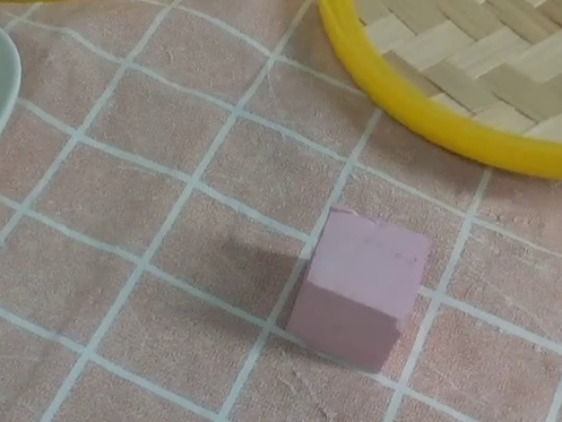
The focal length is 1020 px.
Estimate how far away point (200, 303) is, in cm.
35.6
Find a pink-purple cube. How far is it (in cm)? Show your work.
Location: (371, 256)
Opposite edges: (334, 358), (386, 222)
Size in the image = √((386 - 334)² + (358 - 222)²) = 146 px
Real size ≈ 4.9 cm
Distance from the camera = focal length × real size / size in the image = 1020 × 4.9 / 146 = 34.2 cm
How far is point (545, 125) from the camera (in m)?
0.403
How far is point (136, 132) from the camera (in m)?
0.395
